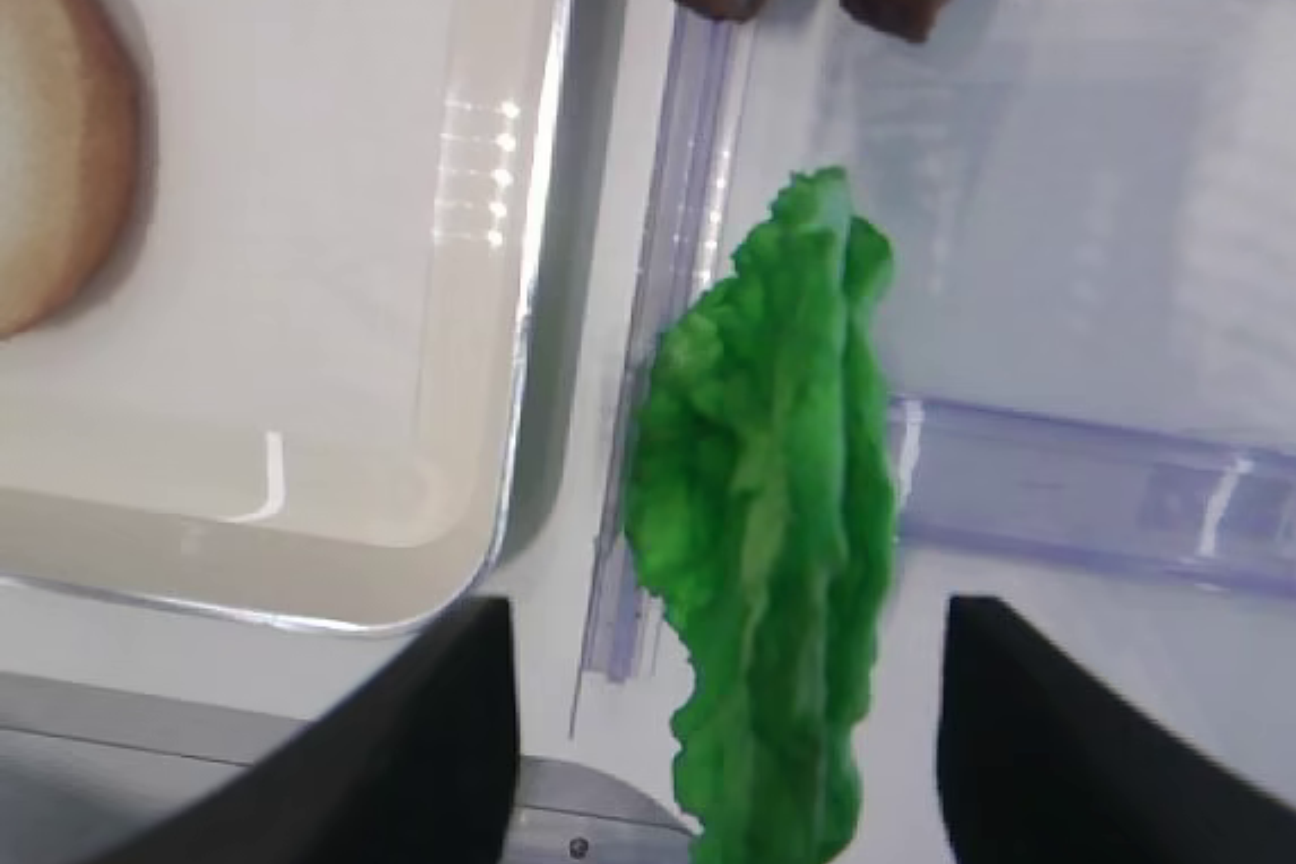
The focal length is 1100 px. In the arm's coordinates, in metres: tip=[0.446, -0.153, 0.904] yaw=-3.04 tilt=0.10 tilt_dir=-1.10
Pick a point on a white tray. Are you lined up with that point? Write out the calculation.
White tray: pixel (263, 430)
Going straight down, the gripper lands at: (742, 430)
Offset right in the image ~ -0.106 m
Offset up in the image ~ -0.009 m
Image right, in the arm's axes = (cos(yaw), sin(yaw)) = (cos(-3.04), sin(-3.04)) = (-0.995, -0.101)
Image up, in the arm's axes = (-sin(yaw), cos(yaw)) = (0.101, -0.995)
Move = offset right * image right + offset up * image up = -0.106 * (-0.995, -0.101) + (-0.009) * (0.101, -0.995) = (0.105, 0.020) m
Goal = tip + move = (0.446, -0.153) + (0.105, 0.020) = (0.551, -0.133) m
Distance to move = sqrt(0.105**2 + 0.020**2) = 0.107 m
Lined up (within 0.02 m)? 0.107 >= 0.02, so no
